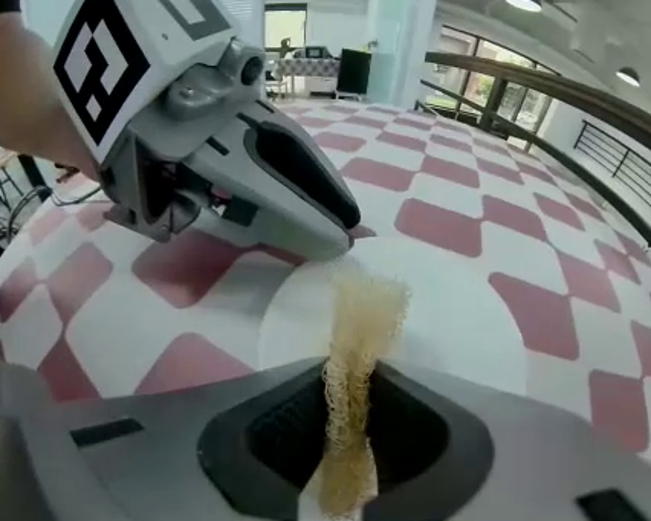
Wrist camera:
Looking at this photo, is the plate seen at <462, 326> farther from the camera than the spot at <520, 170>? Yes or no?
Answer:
no
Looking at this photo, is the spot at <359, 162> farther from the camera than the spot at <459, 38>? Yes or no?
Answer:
no
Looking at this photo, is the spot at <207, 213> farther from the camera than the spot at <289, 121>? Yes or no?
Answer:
yes
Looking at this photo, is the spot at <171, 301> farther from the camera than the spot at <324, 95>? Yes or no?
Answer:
no
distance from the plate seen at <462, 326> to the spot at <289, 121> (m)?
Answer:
0.187 m
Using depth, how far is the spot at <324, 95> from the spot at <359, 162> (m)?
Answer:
3.957 m
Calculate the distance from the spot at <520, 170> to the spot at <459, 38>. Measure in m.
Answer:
5.011 m
